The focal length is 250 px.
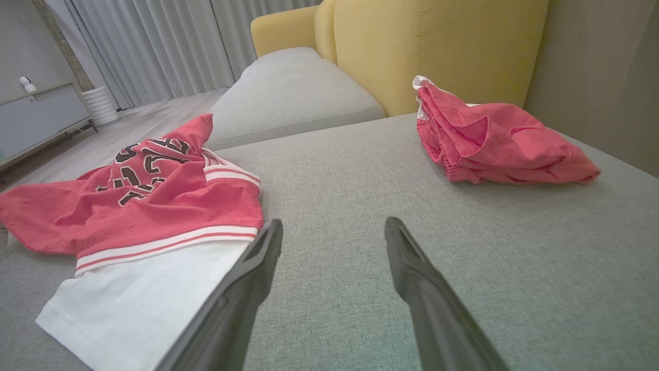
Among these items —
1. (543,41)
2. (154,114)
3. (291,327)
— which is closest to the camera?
(291,327)

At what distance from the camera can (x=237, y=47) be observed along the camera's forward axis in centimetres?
324.9

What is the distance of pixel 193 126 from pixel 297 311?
28.4 centimetres

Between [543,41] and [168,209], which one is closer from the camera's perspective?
[168,209]

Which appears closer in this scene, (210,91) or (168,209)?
(168,209)

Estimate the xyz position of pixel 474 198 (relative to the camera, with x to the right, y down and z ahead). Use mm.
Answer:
(133, -6, 232)

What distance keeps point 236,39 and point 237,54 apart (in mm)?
176

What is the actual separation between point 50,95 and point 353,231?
3.238 meters

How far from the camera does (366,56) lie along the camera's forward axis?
2.675 feet

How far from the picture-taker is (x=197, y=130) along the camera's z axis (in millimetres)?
329

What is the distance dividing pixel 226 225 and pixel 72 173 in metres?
2.161

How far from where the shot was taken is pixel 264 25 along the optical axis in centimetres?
244.1

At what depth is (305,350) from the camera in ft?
0.503

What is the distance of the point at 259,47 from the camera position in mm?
2555

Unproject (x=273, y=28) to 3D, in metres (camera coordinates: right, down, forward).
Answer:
(-0.550, -1.739, 2.452)

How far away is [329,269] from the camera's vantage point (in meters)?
0.191

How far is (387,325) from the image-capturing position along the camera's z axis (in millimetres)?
158

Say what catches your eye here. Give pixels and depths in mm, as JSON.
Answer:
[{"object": "garment", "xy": [154, 200], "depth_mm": 252}, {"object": "yellow backrest", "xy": [464, 41], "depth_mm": 506}]
